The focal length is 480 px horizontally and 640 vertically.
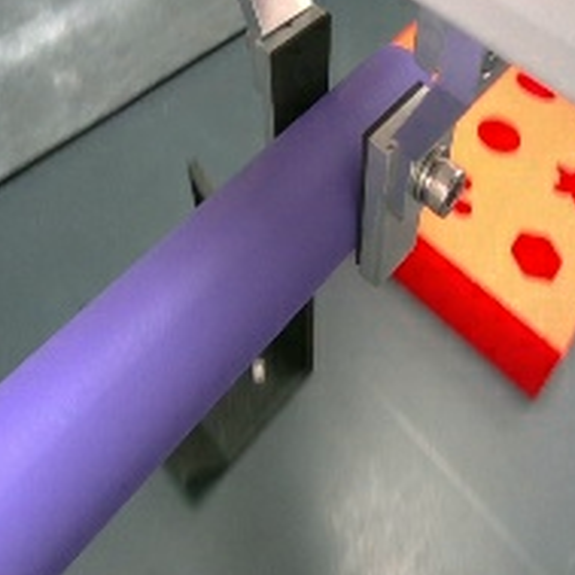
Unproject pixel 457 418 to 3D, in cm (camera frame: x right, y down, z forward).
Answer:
(11.8, 6.8, 32.0)

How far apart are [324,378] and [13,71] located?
1.128 feet

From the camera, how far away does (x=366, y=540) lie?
28.7 centimetres

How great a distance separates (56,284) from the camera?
1.261ft

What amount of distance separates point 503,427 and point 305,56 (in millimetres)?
252

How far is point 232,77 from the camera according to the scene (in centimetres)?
50.3

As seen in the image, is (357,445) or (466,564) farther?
(357,445)

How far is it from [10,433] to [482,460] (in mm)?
283

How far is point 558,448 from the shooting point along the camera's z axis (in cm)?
30.8

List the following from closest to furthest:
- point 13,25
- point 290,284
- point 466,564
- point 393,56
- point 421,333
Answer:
point 290,284, point 393,56, point 466,564, point 421,333, point 13,25

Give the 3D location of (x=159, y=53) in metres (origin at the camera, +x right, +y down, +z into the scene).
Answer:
(-0.129, -0.178, 0.490)

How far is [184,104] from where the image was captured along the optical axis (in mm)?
482

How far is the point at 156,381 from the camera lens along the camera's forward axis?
0.381 feet

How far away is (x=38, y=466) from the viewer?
0.106 metres

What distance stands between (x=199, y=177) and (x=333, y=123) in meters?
0.208

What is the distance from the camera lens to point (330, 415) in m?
0.325

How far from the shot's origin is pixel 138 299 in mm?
120

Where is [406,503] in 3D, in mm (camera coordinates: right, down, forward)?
(76, 103, 295)

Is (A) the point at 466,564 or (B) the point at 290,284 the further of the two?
(A) the point at 466,564

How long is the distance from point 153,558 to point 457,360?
0.748ft

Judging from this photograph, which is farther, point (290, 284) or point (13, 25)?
point (13, 25)

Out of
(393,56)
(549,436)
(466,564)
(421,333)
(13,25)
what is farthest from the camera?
(13,25)

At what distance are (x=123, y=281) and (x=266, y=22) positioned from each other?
72 mm
